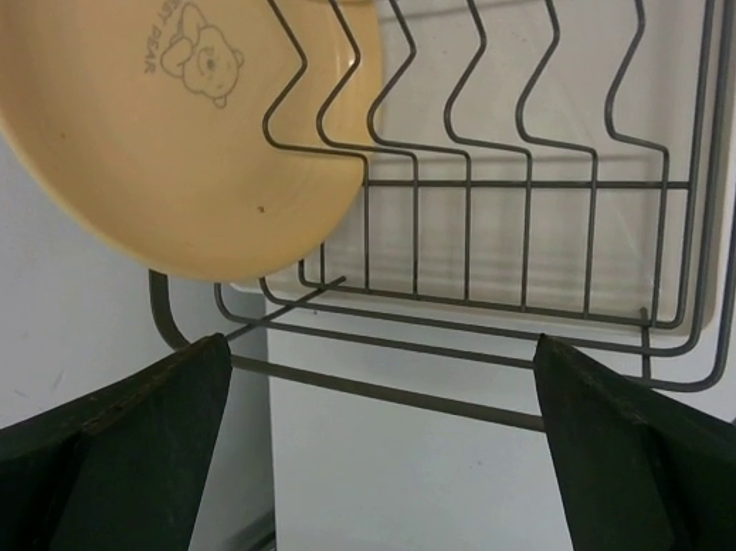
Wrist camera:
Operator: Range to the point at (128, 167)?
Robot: 21.8 centimetres
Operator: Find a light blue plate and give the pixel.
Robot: Not visible
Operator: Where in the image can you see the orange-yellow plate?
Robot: (159, 81)
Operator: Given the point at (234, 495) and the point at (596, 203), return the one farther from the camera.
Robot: The point at (234, 495)
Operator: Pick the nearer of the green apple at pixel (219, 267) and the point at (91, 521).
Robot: Green apple not found
